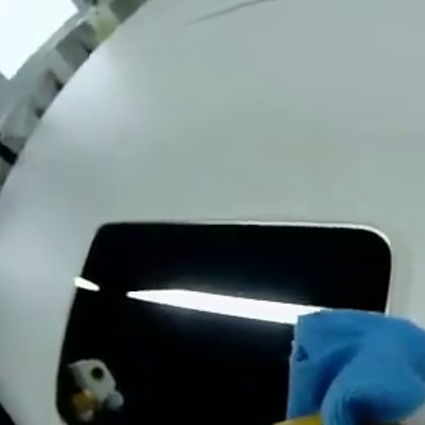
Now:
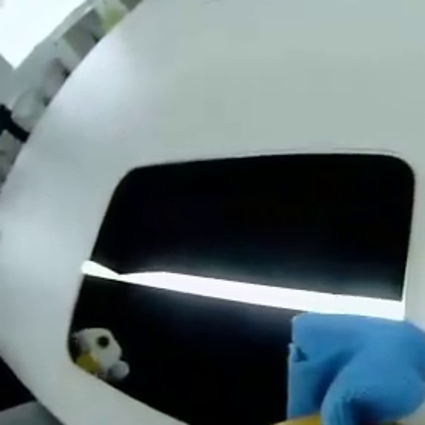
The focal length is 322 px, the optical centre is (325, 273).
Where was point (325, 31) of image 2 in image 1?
[309, 59]
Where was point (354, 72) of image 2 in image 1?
[337, 110]
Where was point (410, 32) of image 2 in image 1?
[399, 60]
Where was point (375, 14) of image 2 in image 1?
[363, 38]
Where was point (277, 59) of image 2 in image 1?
[257, 93]
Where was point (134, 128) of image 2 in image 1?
[116, 164]
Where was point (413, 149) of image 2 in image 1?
[395, 208]
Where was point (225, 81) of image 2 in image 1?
[205, 117]
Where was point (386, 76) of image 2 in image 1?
[370, 116]
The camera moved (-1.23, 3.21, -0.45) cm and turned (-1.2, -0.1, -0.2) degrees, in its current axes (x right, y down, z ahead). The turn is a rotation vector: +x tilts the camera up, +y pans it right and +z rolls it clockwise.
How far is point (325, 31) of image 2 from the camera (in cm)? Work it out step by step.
Same point in image 1: (309, 59)
Lens distortion: too large to triangulate
Depth by eye ≈ 22.9 cm
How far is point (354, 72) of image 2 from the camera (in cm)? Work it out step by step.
Same point in image 1: (337, 110)
Lens distortion: too large to triangulate
Depth by eye ≈ 19.9 cm
